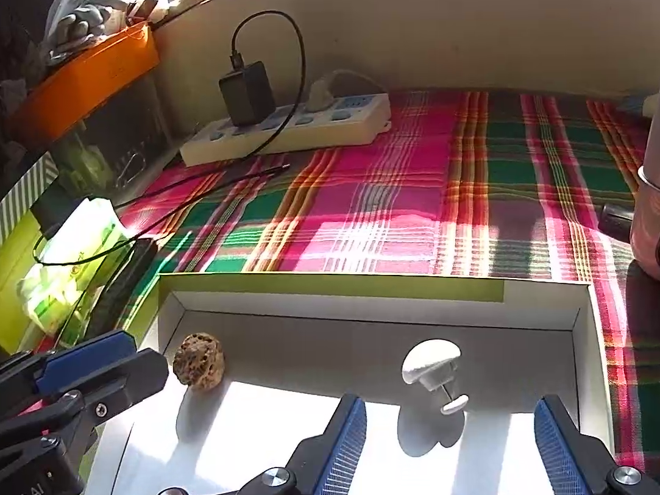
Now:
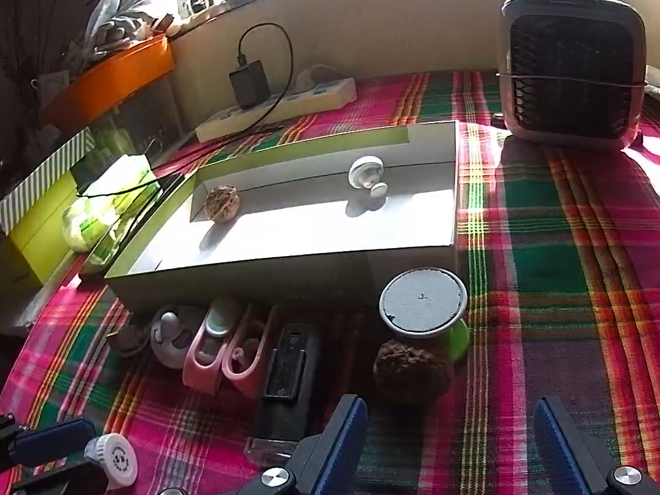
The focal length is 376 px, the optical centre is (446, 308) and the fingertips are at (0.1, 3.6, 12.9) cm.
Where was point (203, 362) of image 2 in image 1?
out of view
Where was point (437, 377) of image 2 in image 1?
out of view
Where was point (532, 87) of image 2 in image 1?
out of view
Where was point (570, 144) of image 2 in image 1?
out of view
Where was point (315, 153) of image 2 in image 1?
[348, 293]
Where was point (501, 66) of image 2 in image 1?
[658, 170]
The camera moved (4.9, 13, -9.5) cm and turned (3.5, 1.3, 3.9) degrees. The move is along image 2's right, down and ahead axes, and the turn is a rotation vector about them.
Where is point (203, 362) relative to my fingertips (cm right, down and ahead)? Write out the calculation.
Same point in image 1: out of view, so can't triangulate
Depth by eye ≈ 15.0 cm
Right of the camera ≈ -11.5 cm
Down from the camera ≈ 2.6 cm
From the fingertips = (right, down, depth) − fingertips = (-11.5, 2.6, 15.0) − (0.1, 3.6, 12.9) = (-11.6, -1.0, 2.1) cm
Would the fingertips close on that exact spot? no
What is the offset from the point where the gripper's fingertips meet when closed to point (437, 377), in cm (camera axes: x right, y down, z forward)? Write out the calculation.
Same point in image 1: out of view, so can't triangulate
Depth by eye ≈ 13.5 cm
Right of the camera = (x − centre x) × depth ÷ focal length = (437 − 446) × 13.5 ÷ 376 = -0.3 cm
Down from the camera = (y − centre y) × depth ÷ focal length = (377 − 308) × 13.5 ÷ 376 = 2.5 cm
From the fingertips = (right, down, depth) − fingertips = (-0.3, 2.5, 13.5) − (0.1, 3.6, 12.9) = (-0.4, -1.1, 0.6) cm
Would the fingertips close on that exact spot? maybe
